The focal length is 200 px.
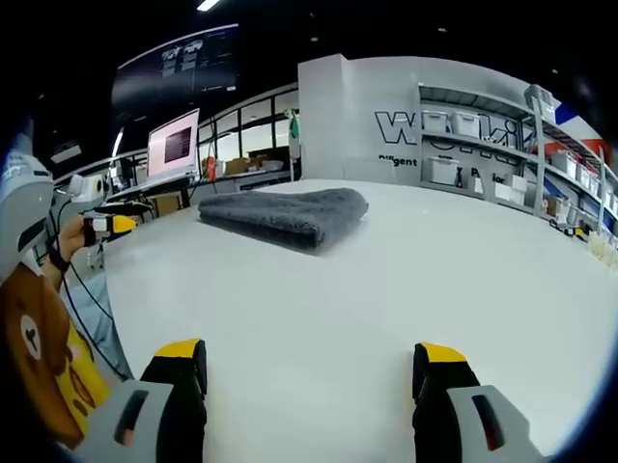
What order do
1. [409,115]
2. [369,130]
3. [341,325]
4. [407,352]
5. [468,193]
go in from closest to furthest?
[407,352]
[341,325]
[468,193]
[409,115]
[369,130]

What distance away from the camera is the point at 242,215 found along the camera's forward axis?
0.353m

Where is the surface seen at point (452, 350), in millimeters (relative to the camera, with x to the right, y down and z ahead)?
(73, 54, 76)

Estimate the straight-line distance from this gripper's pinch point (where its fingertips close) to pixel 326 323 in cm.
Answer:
2.1

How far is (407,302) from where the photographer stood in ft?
0.531

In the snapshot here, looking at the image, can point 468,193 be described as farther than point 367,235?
Yes

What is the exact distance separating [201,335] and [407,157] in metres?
2.649

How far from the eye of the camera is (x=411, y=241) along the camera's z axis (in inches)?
11.17

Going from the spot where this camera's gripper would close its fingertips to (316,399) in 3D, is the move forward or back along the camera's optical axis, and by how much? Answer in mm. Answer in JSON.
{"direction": "back", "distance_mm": 38}

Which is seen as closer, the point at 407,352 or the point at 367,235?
the point at 407,352

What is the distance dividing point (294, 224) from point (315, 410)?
23.1cm

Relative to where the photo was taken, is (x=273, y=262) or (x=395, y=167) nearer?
(x=273, y=262)

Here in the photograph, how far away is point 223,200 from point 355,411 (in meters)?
0.467

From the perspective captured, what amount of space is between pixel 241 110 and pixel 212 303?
194.21 inches

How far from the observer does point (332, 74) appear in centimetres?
209.8

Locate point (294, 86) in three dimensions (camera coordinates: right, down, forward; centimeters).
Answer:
(-30.9, -295.6, 286.6)

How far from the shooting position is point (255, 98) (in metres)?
3.299

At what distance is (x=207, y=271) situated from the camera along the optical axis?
227 millimetres

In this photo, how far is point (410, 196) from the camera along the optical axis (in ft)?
2.157

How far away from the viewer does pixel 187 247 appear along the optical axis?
302 mm

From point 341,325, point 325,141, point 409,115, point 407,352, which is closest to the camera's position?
point 407,352

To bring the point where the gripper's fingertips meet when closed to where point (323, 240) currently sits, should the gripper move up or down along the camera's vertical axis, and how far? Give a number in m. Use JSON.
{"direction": "up", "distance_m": 0.063}

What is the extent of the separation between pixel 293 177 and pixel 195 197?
4.597 ft

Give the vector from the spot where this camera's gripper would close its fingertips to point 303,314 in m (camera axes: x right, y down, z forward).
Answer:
(-0.017, 0.000, 0.031)

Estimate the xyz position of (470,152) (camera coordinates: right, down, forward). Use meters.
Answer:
(1.905, -1.125, 1.668)

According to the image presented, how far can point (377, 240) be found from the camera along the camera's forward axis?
29.3 centimetres

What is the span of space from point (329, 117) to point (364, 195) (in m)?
2.388
